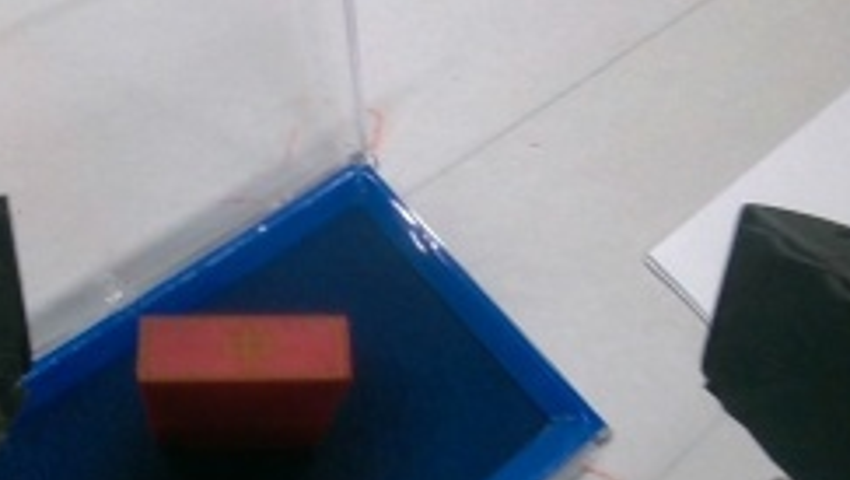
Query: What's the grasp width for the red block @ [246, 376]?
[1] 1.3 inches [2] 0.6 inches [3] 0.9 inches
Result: [1]
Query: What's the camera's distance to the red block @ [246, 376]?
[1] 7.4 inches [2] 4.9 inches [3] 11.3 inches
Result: [2]
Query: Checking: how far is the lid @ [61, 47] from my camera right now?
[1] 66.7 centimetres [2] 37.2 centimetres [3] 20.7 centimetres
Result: [3]
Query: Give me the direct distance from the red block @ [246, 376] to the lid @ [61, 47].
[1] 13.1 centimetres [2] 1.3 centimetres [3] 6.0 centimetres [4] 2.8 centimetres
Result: [1]
